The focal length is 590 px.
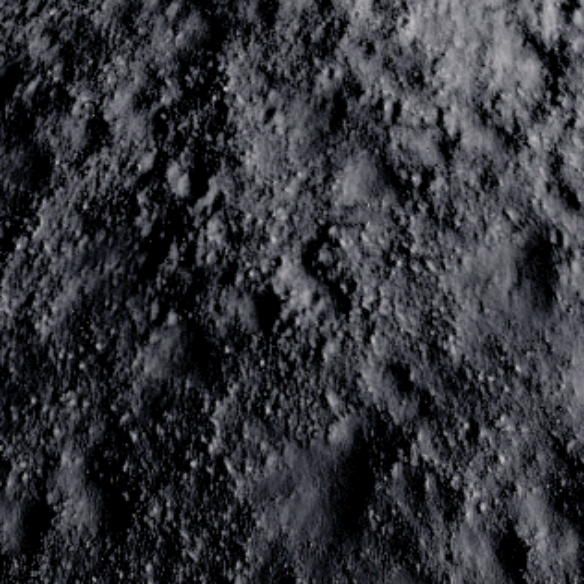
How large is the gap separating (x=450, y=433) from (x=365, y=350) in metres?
1.45

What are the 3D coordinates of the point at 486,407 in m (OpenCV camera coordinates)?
(2.50, 1.43, 8.92)

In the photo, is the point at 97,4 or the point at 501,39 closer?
the point at 97,4

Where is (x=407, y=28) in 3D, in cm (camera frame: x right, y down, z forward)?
(214, -494, 1089)

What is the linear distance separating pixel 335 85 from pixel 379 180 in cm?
195

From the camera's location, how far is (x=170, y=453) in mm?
8197

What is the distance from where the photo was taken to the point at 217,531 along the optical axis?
8022mm

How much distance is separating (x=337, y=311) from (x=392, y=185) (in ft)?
7.66

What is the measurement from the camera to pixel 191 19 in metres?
10.3

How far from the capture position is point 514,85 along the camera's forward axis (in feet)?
35.4

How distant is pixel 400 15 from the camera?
1098 centimetres

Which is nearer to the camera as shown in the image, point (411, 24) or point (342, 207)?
point (342, 207)

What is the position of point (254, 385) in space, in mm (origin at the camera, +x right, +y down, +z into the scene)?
(-584, 1225, 8556)

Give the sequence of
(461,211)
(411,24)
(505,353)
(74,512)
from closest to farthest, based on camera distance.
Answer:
(74,512) < (505,353) < (461,211) < (411,24)

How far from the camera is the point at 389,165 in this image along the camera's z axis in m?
9.91

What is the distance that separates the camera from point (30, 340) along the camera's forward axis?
833cm

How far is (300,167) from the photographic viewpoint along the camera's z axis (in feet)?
31.7

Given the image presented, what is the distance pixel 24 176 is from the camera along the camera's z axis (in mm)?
8943

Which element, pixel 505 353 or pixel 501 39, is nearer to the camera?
pixel 505 353

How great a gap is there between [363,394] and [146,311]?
321cm

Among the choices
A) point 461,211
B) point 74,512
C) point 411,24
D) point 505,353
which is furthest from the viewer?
point 411,24

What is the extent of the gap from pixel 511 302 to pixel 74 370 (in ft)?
20.9

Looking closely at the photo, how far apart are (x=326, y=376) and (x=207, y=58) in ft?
19.1
